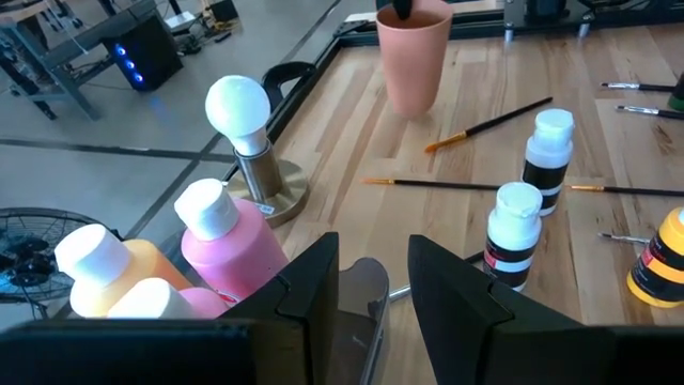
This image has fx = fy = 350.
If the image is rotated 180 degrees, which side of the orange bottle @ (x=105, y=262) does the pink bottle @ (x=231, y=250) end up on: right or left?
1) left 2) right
1)
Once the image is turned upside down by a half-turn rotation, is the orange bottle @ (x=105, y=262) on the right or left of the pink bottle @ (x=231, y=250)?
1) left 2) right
2)
